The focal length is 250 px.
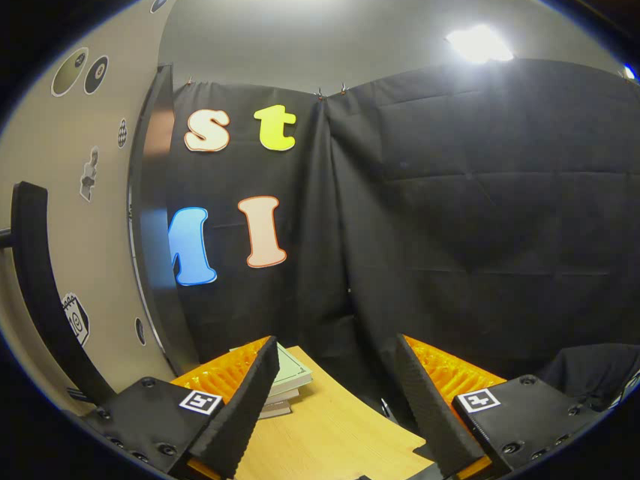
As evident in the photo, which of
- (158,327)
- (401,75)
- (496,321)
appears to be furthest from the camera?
(401,75)

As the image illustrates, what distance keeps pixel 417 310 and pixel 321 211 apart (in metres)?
0.58

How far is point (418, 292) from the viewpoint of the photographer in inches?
30.69

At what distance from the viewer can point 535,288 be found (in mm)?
488

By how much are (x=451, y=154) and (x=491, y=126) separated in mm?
192

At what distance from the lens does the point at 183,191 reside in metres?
0.73

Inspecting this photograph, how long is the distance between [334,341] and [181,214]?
0.86 m

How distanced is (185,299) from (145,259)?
19.26 inches

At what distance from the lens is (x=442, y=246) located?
2.331 ft

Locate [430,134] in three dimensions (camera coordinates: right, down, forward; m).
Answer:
(0.376, -0.417, 0.687)

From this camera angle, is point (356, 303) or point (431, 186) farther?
point (356, 303)

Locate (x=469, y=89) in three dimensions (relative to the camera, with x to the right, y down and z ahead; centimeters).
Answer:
(50.8, -60.2, 54.9)

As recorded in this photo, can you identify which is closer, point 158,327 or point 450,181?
point 158,327

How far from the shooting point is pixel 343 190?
945 millimetres

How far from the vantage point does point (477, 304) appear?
0.63 metres

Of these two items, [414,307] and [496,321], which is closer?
[496,321]

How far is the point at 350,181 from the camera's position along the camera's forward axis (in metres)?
0.92

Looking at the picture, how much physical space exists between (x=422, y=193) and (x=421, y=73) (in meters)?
0.58

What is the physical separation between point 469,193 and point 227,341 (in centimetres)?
102.9

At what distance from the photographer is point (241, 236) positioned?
0.84 metres

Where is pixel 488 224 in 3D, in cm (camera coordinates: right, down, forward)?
(51.3, -5.5, 59.8)

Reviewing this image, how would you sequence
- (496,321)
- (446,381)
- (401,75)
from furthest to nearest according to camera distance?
1. (401,75)
2. (496,321)
3. (446,381)

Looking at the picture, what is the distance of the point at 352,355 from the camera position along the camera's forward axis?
0.97m
